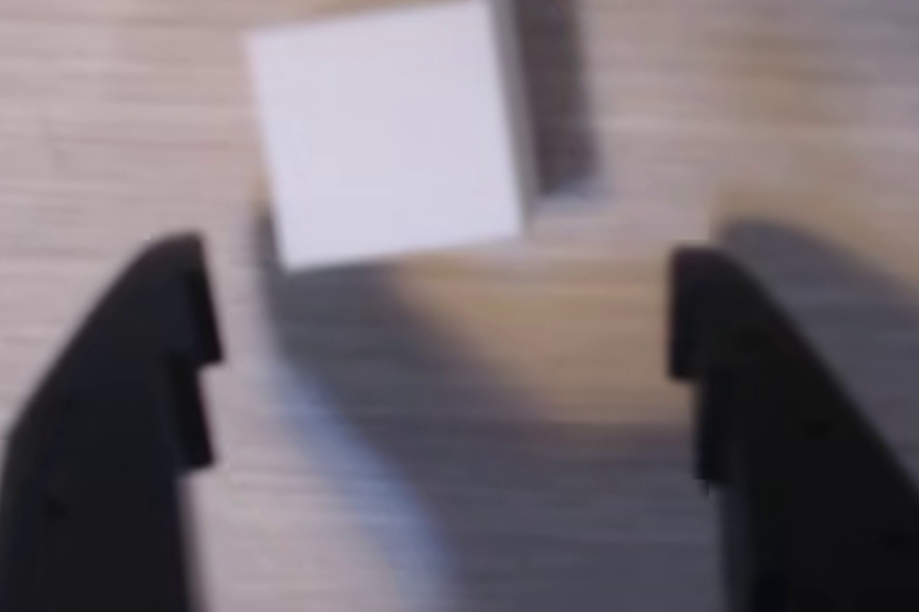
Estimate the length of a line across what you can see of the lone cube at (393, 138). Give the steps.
Physical size: about 3.3 cm
Edge pixels: (375, 11), (410, 253)
Size in pixels = sqrt((410 - 375)^2 + (253 - 11)^2) = 245 px
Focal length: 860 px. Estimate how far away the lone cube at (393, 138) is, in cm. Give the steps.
Distance from the camera = focal length * physical size / size in pixels = 860 * 3.3 / 245 = 11.6 cm
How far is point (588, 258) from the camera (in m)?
0.138
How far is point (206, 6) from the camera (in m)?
0.136
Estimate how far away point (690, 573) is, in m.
0.138
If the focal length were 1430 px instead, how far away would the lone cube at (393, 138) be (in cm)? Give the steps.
Distance from the camera = focal length * physical size / size in pixels = 1430 * 3.3 / 245 = 19.3 cm
